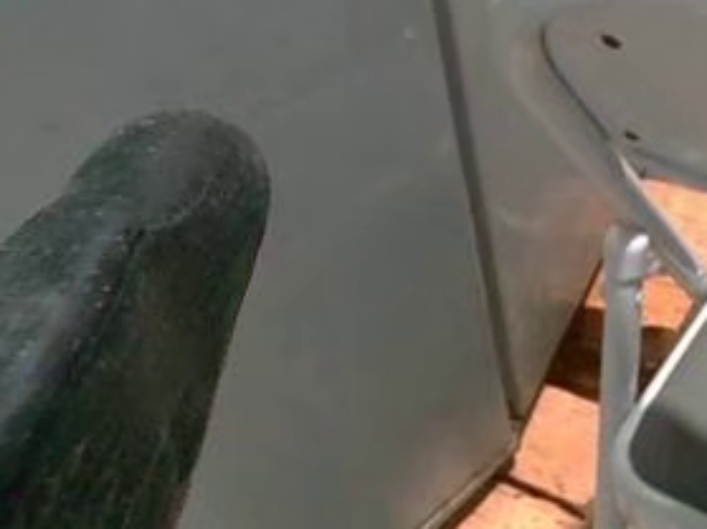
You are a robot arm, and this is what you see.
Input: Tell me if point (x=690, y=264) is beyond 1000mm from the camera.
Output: No.
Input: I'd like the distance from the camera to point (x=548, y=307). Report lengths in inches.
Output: 32.1in.
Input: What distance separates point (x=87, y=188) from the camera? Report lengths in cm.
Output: 8.0cm.
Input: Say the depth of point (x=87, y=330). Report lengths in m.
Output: 0.069m.
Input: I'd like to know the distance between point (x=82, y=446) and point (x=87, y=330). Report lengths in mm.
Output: 7mm.
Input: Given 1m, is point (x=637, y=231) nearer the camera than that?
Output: Yes.
